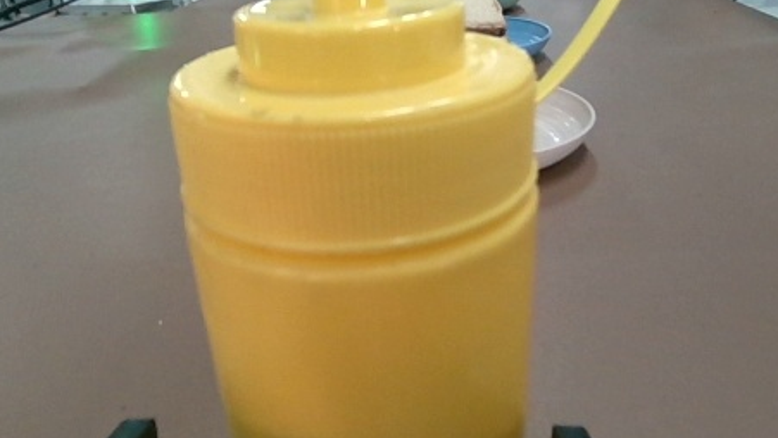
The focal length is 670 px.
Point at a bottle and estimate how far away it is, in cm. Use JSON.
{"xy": [357, 262], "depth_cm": 9.9}
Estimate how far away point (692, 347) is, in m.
0.288
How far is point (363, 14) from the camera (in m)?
0.100
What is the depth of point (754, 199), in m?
0.413
